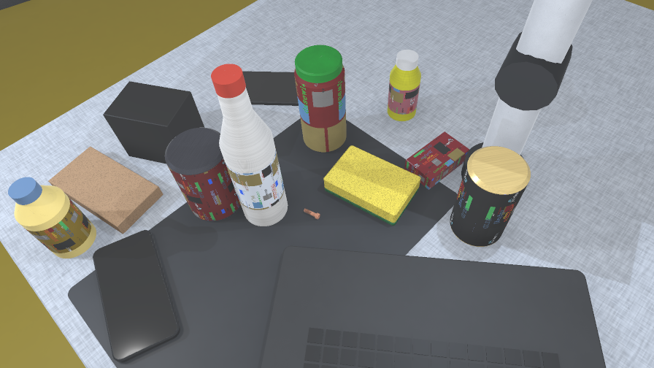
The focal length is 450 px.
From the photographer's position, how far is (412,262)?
544 millimetres

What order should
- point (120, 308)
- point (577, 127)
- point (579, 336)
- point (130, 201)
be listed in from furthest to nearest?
point (577, 127), point (130, 201), point (120, 308), point (579, 336)

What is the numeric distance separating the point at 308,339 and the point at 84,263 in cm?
31.1

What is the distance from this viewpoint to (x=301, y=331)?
50.1 cm

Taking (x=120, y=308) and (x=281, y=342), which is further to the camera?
(x=120, y=308)

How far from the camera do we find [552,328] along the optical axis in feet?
1.604

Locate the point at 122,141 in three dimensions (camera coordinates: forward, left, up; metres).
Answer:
(0.656, 0.296, 0.062)

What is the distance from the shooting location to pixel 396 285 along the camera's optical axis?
52.7 centimetres

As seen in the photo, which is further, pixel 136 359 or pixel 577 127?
pixel 577 127

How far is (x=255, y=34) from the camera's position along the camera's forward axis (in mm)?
850

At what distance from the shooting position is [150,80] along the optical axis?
0.787 meters

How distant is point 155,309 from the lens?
530 mm

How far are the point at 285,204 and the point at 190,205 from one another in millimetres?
124

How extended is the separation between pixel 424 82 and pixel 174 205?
437 mm

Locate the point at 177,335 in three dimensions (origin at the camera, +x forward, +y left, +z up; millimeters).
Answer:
(516, 171, -172)

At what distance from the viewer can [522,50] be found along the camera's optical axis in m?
0.447

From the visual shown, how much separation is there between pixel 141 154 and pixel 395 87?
1.263 ft
